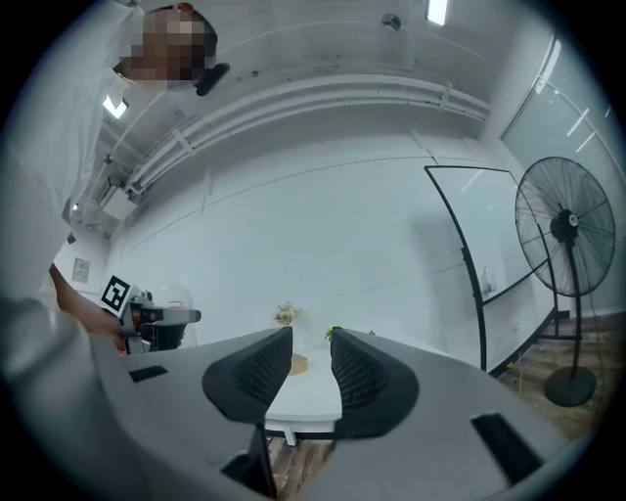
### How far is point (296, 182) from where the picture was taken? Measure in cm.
Estimated at 129 cm.

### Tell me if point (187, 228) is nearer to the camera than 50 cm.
no

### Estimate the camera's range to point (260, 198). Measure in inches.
51 in from the camera.

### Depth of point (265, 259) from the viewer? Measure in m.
Looks like 1.09 m.

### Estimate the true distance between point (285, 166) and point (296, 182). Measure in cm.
They're about 30 cm apart.

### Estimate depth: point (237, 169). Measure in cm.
Looks like 152 cm.

